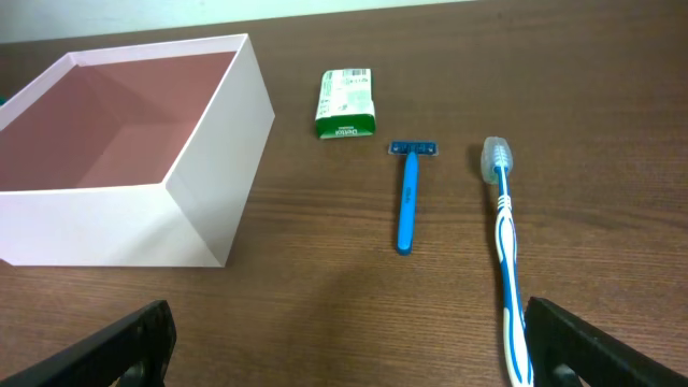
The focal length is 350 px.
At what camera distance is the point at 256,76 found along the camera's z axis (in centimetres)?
33.0

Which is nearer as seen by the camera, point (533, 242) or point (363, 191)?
point (533, 242)

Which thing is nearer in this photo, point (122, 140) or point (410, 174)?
point (410, 174)

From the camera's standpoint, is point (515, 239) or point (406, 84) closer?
point (515, 239)

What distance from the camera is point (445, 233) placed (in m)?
0.26

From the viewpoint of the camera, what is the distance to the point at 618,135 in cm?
30.0

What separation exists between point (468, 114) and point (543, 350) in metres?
0.30

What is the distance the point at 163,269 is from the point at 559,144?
0.35m

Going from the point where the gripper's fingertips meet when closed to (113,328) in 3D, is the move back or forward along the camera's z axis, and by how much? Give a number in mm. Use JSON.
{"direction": "back", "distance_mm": 21}

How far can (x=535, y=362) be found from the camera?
81 mm

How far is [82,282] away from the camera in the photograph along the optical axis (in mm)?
272

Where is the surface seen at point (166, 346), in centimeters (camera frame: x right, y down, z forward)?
(-4.6, 4.1, 9.1)

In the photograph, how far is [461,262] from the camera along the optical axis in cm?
24.0

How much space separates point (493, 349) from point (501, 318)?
2.0 centimetres

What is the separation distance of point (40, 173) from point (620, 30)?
0.64m

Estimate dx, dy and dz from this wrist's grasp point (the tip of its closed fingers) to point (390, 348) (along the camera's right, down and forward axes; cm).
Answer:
(3.0, 5.9, 11.4)

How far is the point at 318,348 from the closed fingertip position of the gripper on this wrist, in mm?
136

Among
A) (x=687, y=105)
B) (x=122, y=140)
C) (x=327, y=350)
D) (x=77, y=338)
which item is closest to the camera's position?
(x=327, y=350)

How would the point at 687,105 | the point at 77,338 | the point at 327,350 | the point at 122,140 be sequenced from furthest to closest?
the point at 122,140, the point at 687,105, the point at 77,338, the point at 327,350

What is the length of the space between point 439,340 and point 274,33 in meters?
0.50

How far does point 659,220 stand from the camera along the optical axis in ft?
0.79

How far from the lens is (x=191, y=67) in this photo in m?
0.35

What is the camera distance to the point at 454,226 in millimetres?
261

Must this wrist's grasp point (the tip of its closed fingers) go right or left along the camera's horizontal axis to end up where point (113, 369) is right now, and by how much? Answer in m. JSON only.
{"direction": "left", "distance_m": 0.046}

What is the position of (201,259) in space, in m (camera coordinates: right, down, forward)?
(-0.104, 0.050, 0.259)

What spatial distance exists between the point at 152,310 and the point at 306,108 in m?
0.33

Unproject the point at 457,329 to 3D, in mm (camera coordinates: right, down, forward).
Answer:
(71, 83, 211)
